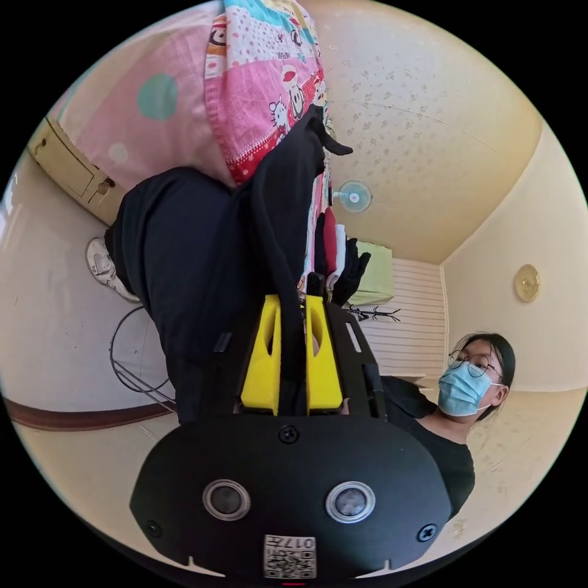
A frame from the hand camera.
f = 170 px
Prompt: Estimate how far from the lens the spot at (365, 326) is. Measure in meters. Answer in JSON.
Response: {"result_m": 2.94}

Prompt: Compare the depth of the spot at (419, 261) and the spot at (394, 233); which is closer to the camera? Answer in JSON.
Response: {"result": "spot at (394, 233)"}

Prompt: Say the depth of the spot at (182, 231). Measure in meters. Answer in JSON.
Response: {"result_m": 0.18}

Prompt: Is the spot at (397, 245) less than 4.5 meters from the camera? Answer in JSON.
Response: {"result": true}

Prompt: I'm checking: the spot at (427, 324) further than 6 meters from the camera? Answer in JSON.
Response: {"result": false}

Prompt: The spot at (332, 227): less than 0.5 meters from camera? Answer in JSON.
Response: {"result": false}

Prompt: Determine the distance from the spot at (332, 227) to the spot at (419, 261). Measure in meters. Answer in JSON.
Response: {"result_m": 3.19}

